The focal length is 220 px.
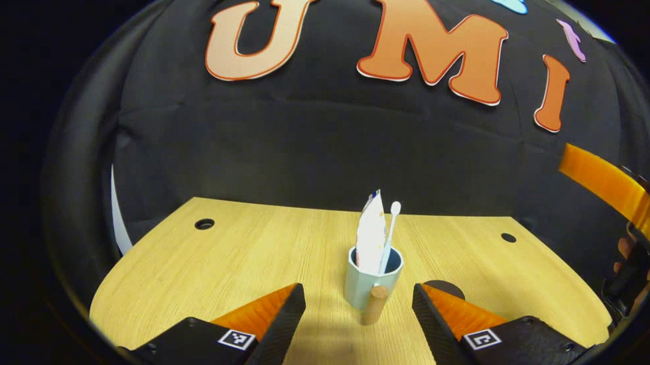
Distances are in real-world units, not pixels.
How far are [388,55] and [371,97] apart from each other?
121 mm

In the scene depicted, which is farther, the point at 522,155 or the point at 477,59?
the point at 522,155

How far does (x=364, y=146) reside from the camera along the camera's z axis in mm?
474

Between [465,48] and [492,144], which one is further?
[492,144]

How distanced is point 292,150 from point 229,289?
35.9 cm

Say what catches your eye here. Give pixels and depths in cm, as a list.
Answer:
- cup (369, 281): 22.4 cm
- table (253, 249): 39.5 cm

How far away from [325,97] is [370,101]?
98 millimetres

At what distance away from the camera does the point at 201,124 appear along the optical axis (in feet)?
1.559

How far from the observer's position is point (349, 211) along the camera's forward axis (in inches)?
21.92

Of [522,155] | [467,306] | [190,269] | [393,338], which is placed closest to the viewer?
[467,306]

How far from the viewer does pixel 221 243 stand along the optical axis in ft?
1.320

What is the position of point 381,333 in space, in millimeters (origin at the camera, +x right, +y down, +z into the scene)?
(66, 231, 210)

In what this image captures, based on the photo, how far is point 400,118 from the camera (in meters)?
0.436

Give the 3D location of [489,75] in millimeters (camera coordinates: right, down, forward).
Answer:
(392, -321, 344)

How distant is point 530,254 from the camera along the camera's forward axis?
1.064 feet

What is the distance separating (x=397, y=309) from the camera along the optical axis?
0.823ft

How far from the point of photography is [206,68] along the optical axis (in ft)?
1.314

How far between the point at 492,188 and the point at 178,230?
2.872ft
